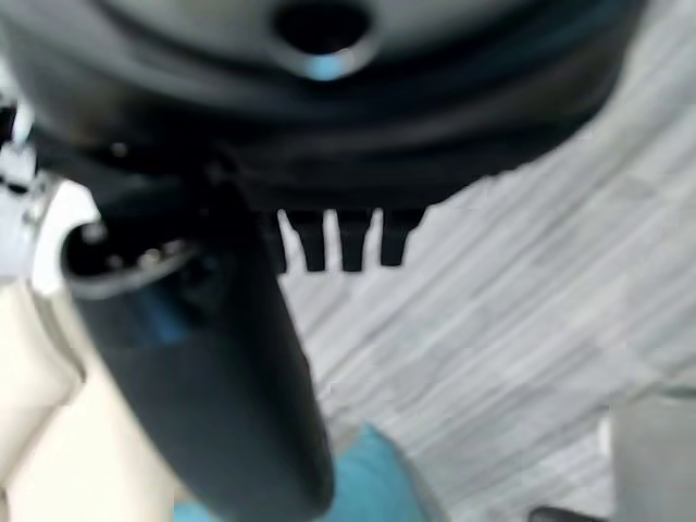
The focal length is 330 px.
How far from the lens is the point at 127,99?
0.05 meters

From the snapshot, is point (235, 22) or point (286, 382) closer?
point (235, 22)

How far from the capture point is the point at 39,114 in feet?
0.17

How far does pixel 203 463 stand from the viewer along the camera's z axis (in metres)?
0.07

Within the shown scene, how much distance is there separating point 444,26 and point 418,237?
76.8cm

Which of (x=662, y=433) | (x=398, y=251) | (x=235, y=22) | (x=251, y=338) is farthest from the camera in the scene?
(x=662, y=433)

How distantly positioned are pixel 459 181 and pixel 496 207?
69.6 cm

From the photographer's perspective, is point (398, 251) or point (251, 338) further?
point (398, 251)

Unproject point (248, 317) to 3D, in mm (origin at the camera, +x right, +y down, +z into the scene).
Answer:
(-19, 8, 62)

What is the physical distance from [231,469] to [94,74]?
0.07 meters

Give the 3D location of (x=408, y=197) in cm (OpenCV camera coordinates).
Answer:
(1.3, -1.6, 7.1)

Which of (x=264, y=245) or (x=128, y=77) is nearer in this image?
(x=128, y=77)

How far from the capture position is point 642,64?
0.55 m

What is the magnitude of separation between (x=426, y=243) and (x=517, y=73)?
2.462 ft

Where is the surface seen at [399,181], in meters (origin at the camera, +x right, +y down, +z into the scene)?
(0.010, -0.018, 0.064)

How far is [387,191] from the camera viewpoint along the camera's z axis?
0.07 meters

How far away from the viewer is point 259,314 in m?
0.06

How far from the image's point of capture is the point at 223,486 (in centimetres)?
7.3

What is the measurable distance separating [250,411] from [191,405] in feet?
0.04

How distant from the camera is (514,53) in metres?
0.04

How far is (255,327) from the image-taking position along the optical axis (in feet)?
0.21

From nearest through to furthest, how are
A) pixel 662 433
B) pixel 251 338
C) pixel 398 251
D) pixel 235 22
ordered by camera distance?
1. pixel 235 22
2. pixel 251 338
3. pixel 398 251
4. pixel 662 433
